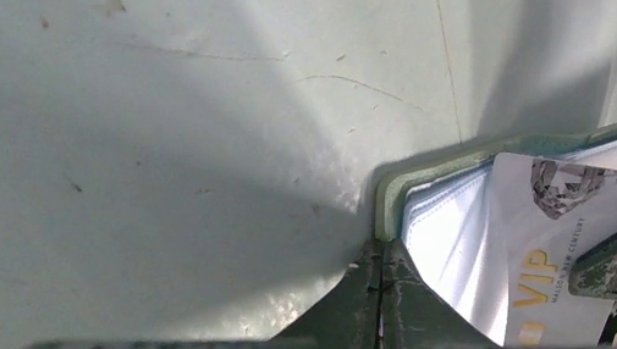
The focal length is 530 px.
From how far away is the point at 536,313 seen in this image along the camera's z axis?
0.188 m

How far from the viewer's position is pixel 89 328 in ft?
0.345

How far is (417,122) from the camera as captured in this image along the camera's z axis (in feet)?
0.469

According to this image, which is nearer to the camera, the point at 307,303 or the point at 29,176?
the point at 29,176

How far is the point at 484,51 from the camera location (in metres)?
0.151

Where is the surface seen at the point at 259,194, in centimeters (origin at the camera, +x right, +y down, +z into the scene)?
(-1.0, 0.4, 11.8)

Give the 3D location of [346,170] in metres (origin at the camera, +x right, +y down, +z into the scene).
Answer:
(0.010, -0.001, 0.133)

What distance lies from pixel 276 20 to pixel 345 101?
0.090 feet

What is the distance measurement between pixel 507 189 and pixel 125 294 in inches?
4.89

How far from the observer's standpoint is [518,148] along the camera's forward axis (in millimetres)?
181

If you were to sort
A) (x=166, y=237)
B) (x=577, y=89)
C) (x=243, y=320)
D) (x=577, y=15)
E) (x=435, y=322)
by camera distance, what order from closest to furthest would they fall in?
(x=435, y=322) < (x=166, y=237) < (x=243, y=320) < (x=577, y=15) < (x=577, y=89)

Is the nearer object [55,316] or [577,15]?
[55,316]

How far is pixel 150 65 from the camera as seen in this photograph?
0.094 meters

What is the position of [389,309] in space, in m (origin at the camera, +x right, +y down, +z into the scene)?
(0.015, 0.024, 0.094)

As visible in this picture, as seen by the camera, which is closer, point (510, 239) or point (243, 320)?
point (243, 320)

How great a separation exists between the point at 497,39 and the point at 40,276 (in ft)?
0.428

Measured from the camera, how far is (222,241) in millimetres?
117

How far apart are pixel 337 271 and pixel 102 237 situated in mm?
65

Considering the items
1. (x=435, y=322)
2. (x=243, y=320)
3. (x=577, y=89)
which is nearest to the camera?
(x=435, y=322)

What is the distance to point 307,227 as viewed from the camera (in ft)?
0.432

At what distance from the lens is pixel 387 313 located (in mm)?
92

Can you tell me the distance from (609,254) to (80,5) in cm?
16.2

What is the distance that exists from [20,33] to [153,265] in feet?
0.157
